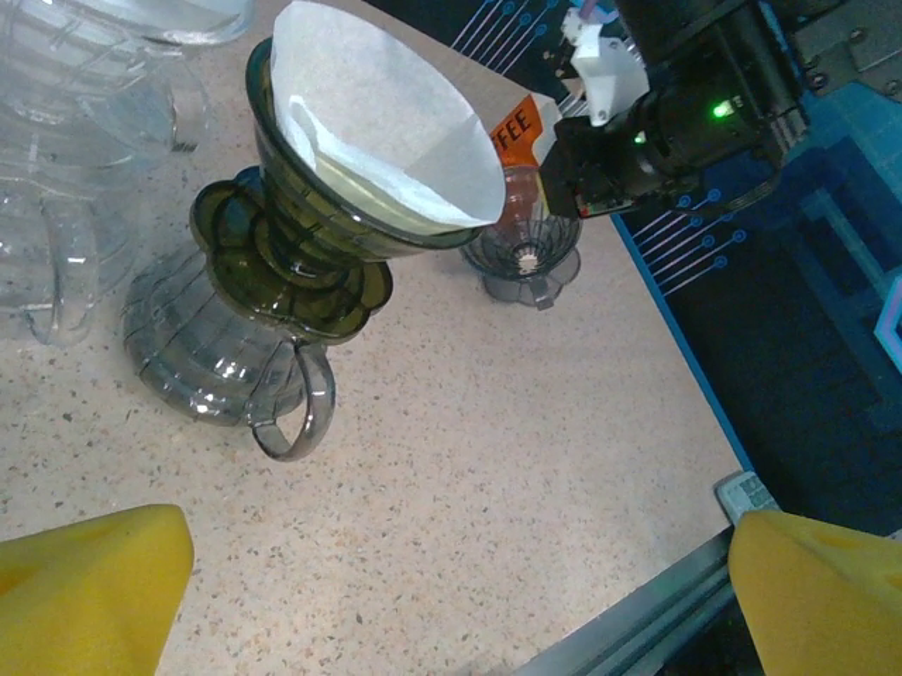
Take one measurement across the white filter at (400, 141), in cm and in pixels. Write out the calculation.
True span ≈ 9.6 cm
Edges: (272, 42), (498, 217)
Apparent span = √((498 − 272)² + (217 − 42)²) = 286 px
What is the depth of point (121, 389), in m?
0.271
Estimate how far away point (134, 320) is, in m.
0.269
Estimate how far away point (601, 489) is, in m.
0.487
